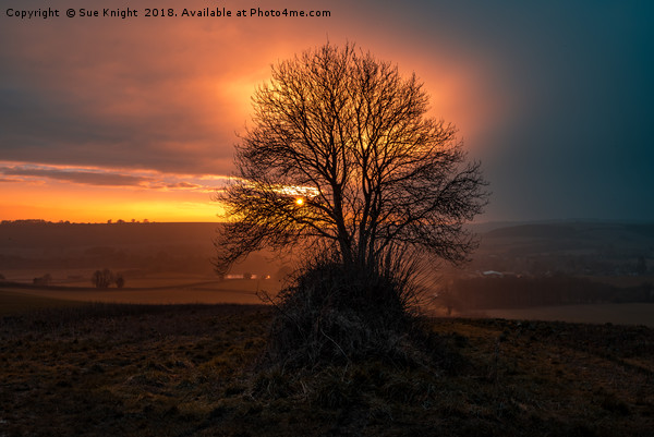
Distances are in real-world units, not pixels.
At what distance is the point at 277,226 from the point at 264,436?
14.1 metres

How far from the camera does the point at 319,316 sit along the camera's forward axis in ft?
31.0

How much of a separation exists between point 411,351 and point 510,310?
174 ft

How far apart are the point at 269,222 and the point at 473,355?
422 inches

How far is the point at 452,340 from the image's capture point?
14719 mm

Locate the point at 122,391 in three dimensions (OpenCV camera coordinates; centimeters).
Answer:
(-425, 360, 903)

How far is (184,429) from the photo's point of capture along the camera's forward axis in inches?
263

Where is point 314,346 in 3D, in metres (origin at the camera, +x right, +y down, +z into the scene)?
(-0.26, 2.64, 9.01)

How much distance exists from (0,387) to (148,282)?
185ft

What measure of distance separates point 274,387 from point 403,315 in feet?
12.7

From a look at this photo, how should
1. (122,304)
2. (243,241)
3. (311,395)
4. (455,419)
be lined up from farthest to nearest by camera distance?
(122,304) > (243,241) > (311,395) > (455,419)

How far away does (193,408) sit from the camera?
774 cm

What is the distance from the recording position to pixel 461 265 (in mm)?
21203

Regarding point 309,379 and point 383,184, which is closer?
point 309,379

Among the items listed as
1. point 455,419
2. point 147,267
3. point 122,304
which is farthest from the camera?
point 147,267

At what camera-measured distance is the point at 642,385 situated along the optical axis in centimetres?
1020

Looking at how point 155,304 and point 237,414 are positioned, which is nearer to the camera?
point 237,414

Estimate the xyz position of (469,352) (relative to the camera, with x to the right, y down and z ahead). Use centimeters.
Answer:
(425, 401, 1298)

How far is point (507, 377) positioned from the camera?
10.2 meters

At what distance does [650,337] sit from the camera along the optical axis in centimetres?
1647

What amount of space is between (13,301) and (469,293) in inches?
2118

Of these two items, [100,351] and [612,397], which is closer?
[612,397]

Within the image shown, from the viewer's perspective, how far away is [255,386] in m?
8.08
